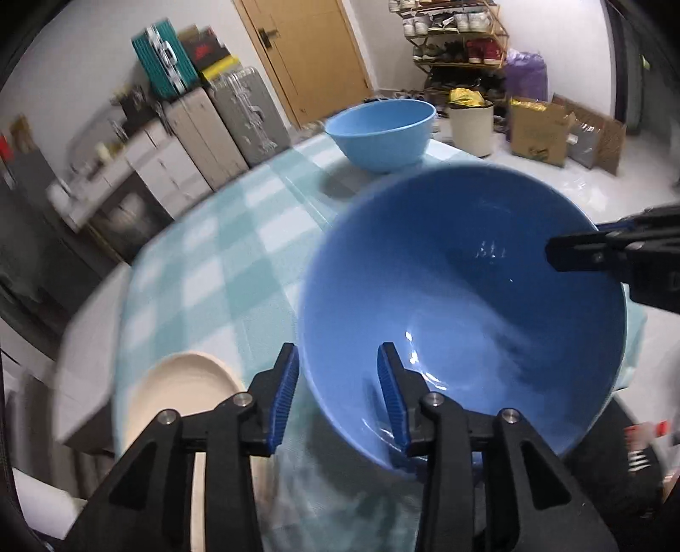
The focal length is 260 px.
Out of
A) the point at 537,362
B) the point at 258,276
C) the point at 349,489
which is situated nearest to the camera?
the point at 537,362

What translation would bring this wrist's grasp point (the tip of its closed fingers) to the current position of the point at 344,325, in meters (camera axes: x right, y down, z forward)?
(0.004, -0.011, 0.008)

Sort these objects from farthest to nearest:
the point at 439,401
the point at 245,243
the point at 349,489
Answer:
the point at 245,243 → the point at 349,489 → the point at 439,401

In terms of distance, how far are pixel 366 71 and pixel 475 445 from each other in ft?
9.261

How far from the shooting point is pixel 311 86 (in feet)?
5.973

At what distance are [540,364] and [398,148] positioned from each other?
0.934ft

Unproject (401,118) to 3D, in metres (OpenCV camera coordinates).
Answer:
(0.106, -0.272, 0.364)

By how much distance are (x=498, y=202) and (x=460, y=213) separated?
0.091 ft

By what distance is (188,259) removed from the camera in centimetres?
40.6

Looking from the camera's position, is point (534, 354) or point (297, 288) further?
point (297, 288)

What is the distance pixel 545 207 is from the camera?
0.113 m

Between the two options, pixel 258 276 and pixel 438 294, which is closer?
pixel 438 294

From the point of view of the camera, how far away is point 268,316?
0.269 m

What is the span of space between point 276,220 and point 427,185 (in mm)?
277

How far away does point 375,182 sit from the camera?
36.1 cm

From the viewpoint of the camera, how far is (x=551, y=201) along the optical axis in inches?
4.25

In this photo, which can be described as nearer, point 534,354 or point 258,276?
point 534,354

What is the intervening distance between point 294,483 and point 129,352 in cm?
34.7

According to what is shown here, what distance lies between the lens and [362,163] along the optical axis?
335 millimetres

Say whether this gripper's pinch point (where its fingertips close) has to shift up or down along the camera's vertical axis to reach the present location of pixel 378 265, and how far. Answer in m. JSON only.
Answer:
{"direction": "up", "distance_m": 0.045}

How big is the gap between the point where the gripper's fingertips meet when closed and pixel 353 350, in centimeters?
1.0

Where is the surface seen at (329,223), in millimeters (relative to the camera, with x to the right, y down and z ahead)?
(-12, -76, 333)

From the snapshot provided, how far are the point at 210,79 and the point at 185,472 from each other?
1.910 m

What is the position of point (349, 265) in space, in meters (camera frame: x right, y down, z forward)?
(0.007, -0.009, 0.147)

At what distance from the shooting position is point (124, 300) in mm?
420

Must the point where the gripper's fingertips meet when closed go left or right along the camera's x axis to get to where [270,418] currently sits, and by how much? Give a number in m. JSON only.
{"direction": "left", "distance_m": 0.021}

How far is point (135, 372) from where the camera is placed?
28.3 centimetres
